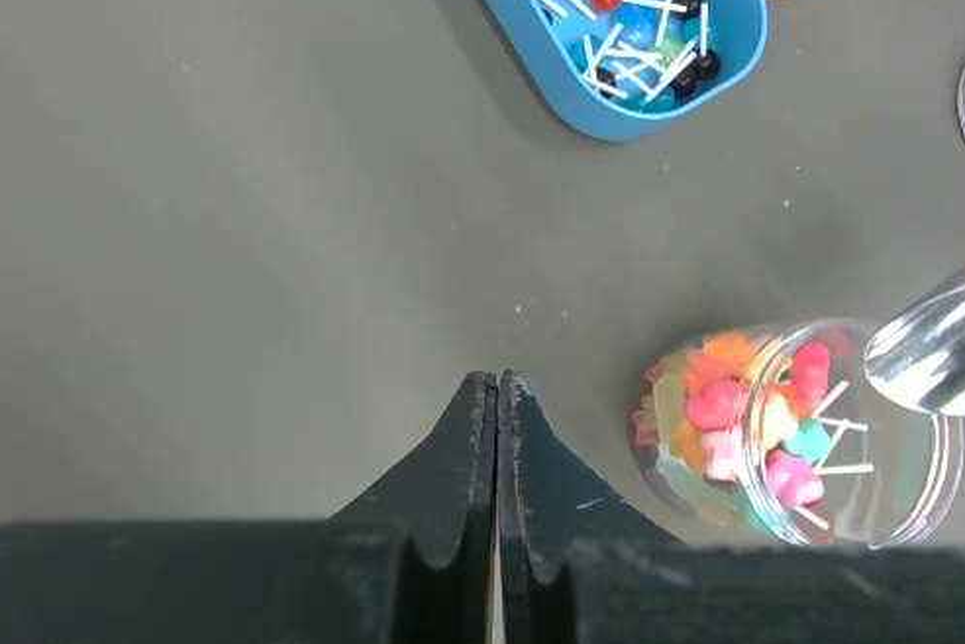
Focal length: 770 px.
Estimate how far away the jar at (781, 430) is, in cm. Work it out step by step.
Actual span ~ 12.5 cm
Edge pixels: (634, 426), (961, 435)
Apparent span = sqrt((961 - 634)**2 + (435 - 426)**2) = 327 px
Distance = focal length * actual span / apparent span = 770 * 12.5 / 327 = 29.4 cm
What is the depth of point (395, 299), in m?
0.32
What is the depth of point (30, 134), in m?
0.30
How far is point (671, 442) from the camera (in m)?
0.31
